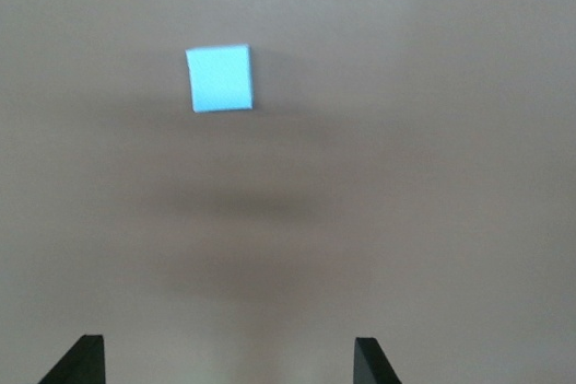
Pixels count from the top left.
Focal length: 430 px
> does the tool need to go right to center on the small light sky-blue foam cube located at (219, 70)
Nope.
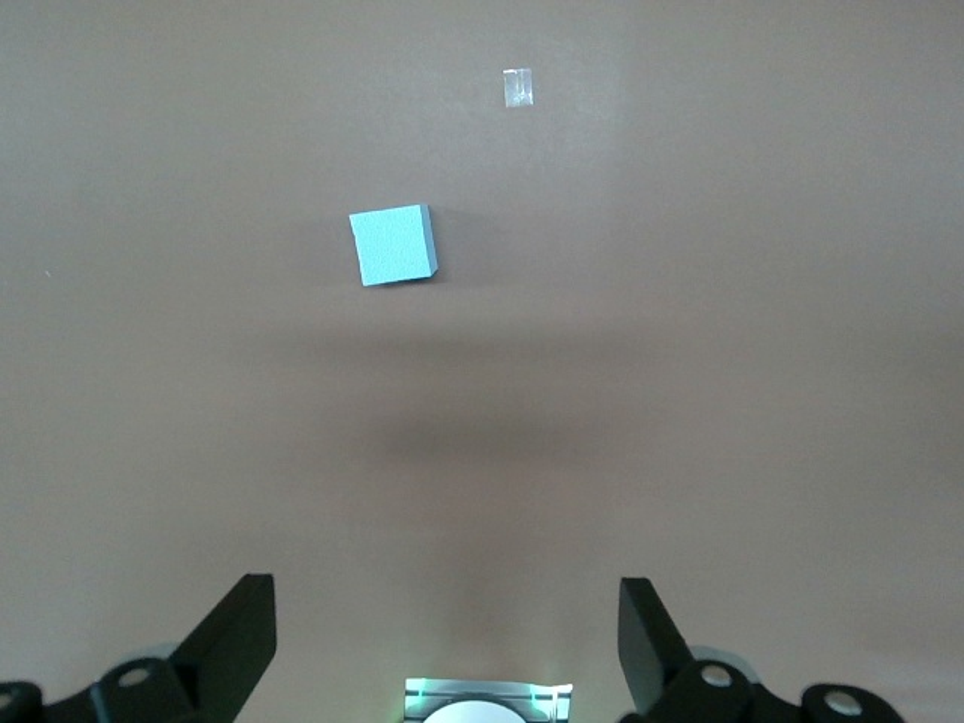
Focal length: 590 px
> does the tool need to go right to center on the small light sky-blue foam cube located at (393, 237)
Nope.
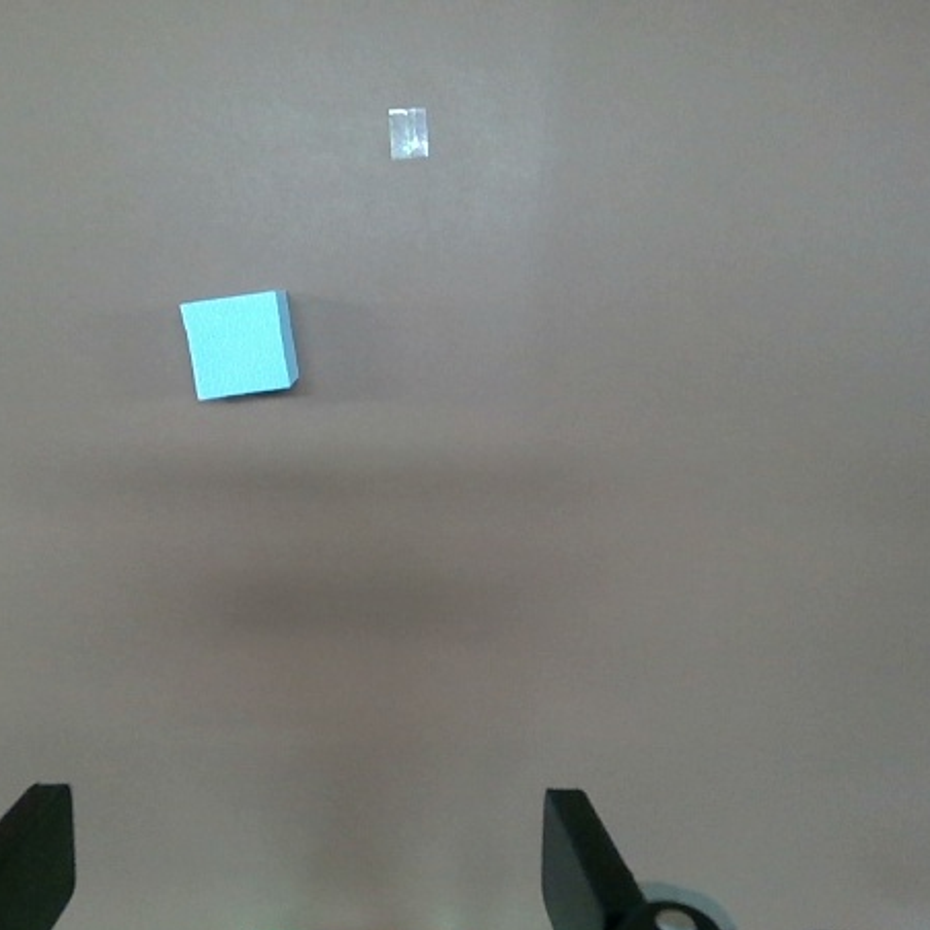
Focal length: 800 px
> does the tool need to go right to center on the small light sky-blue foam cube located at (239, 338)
Nope.
